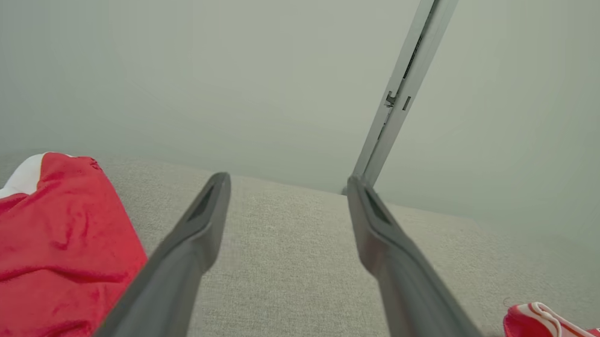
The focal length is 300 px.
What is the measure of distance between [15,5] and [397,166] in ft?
2.992

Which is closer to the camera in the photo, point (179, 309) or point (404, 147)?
point (179, 309)

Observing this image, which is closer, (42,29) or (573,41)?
(42,29)

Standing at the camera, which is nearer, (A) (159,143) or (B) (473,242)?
(B) (473,242)

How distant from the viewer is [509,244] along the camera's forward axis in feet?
1.552

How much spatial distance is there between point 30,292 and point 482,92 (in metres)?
0.851

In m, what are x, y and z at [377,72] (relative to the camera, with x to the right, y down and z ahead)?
(0.171, -0.215, 0.668)

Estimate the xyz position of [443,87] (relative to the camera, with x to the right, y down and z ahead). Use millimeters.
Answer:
(330, -188, 701)

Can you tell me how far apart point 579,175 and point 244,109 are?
940mm

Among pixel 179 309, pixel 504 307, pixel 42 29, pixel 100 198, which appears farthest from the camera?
pixel 42 29

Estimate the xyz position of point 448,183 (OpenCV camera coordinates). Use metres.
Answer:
(0.399, 0.040, 0.820)

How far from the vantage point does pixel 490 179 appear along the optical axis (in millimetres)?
825

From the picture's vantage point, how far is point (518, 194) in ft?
2.810

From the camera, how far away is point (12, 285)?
15.8 cm

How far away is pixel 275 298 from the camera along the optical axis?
0.246 metres

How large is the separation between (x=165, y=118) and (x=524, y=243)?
73.0cm

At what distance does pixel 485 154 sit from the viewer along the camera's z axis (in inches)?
31.06

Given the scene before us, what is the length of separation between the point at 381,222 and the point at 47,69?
30.36 inches

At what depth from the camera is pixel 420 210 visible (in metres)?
0.509

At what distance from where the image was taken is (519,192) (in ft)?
2.798

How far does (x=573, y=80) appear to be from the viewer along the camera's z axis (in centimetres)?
72.1

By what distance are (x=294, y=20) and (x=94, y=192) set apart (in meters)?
0.509

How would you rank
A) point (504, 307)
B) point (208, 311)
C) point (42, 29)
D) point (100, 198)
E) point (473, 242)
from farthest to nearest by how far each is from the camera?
point (42, 29)
point (473, 242)
point (504, 307)
point (100, 198)
point (208, 311)
